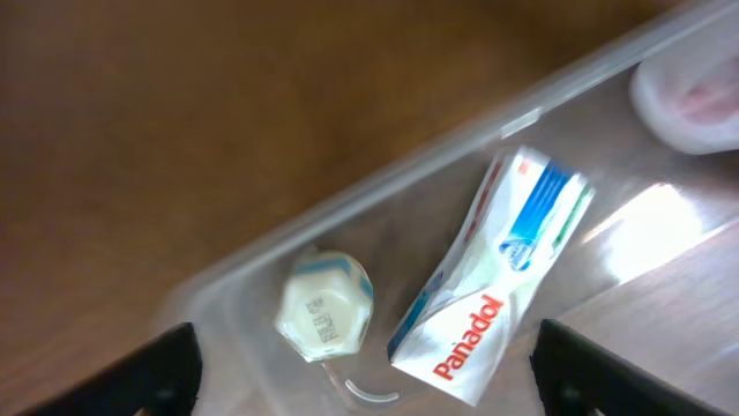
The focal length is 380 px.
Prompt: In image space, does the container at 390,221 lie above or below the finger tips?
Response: Above.

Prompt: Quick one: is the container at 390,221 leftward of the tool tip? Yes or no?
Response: No.

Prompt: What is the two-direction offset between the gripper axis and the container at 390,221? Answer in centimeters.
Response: 1.2 cm to the right, 2.7 cm down.

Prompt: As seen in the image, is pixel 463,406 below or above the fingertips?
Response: Below.

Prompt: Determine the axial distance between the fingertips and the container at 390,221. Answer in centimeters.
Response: 11.7 cm.

